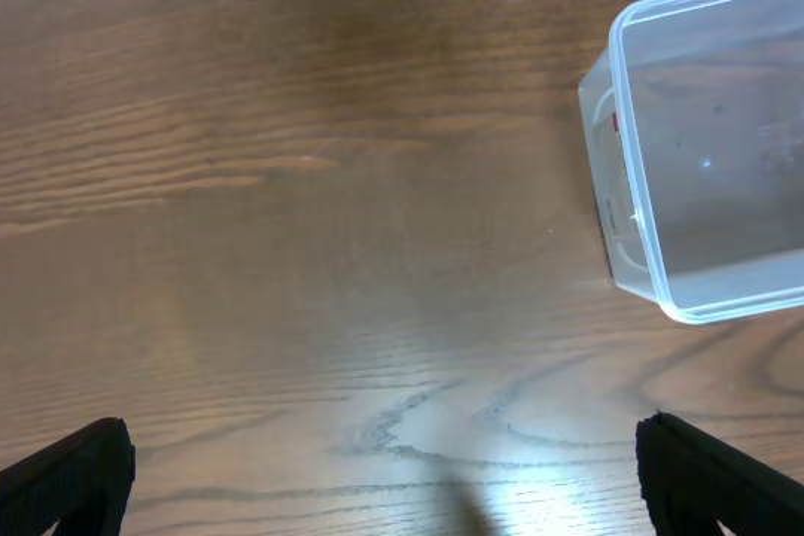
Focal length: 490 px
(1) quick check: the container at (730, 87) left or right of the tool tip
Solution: right
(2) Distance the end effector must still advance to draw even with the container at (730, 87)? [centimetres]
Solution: 31.3
